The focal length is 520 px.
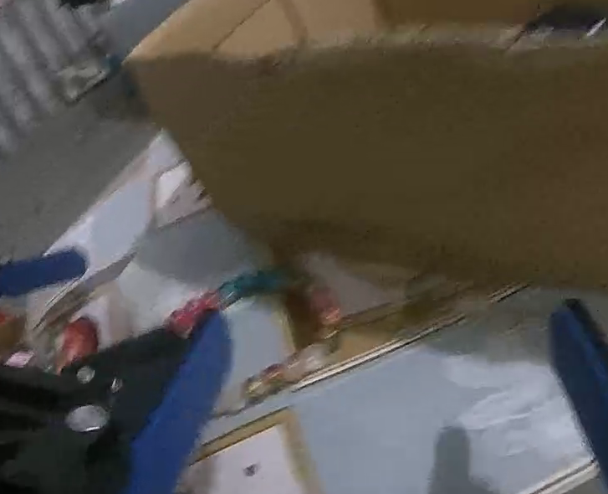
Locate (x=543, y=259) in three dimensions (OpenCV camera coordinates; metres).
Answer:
(0.084, 0.006, 0.169)

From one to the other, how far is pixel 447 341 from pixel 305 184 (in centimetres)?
8.1

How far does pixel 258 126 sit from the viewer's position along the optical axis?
0.594ft

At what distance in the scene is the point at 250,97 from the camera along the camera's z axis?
0.170m

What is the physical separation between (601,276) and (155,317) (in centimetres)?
21.4

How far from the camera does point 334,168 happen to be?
7.12 inches

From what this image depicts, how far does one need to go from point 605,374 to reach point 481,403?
0.300ft

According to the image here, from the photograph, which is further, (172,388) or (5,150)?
(5,150)

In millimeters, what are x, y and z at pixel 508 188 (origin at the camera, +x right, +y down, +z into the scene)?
(63, -17, 148)

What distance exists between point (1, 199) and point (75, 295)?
1.845 metres

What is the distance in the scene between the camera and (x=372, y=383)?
19.2 cm

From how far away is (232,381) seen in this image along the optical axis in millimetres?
220

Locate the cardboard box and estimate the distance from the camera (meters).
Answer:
(561, 124), 0.119 meters

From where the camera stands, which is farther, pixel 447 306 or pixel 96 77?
pixel 96 77

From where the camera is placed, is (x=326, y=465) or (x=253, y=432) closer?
(x=326, y=465)

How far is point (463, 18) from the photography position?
33.5 centimetres

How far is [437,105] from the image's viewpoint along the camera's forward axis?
135 millimetres

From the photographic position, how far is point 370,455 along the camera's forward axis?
0.173 meters
